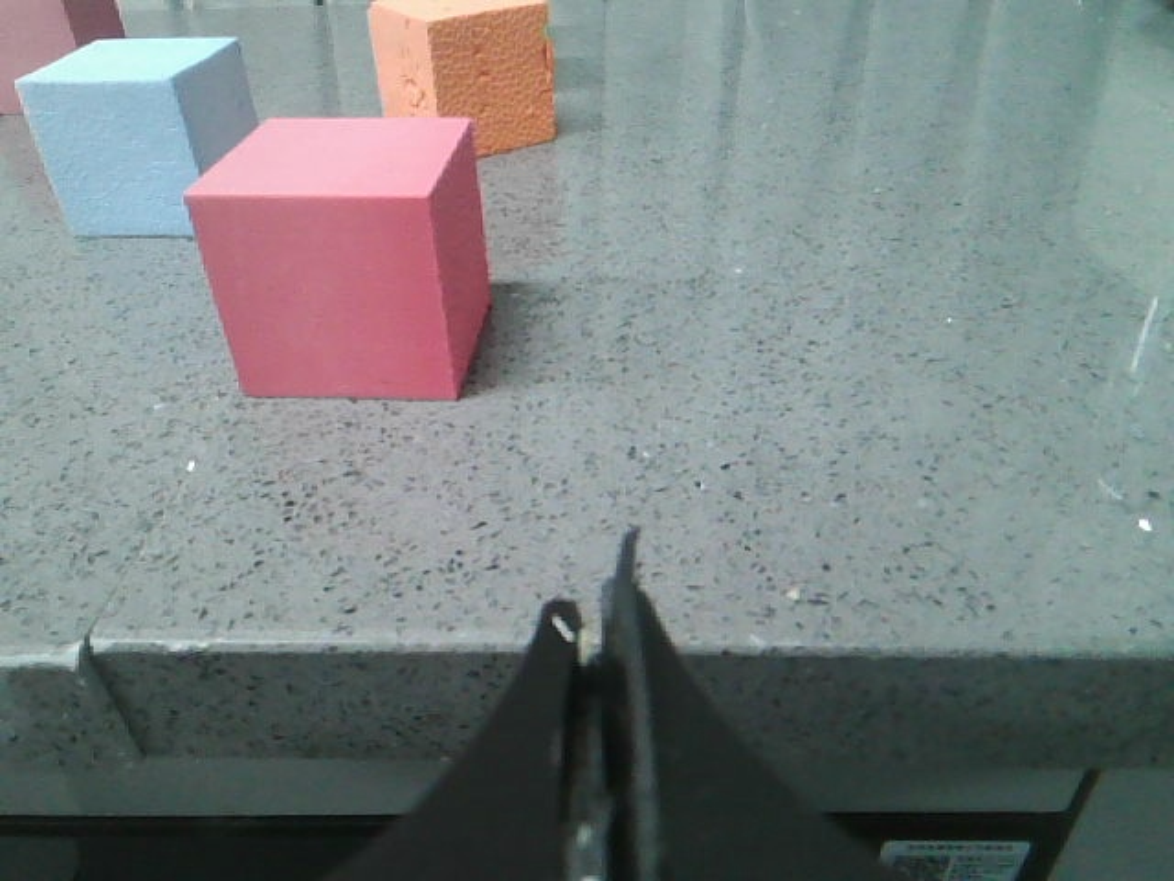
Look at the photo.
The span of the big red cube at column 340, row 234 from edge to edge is 8 centimeters.
